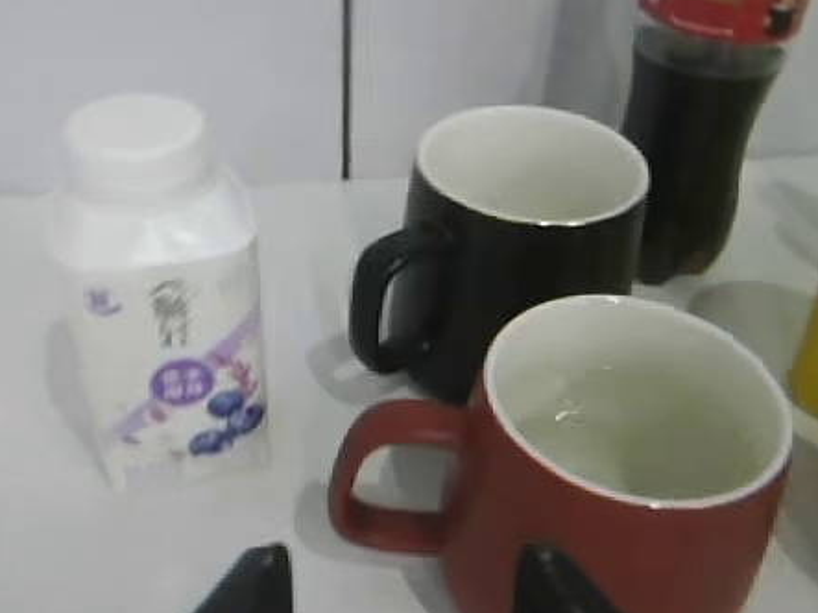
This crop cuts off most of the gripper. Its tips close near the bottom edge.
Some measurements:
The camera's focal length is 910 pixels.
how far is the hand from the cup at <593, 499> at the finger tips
9.8 centimetres.
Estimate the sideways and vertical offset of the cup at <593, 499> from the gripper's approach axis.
Right 4.6 centimetres, down 2.9 centimetres.
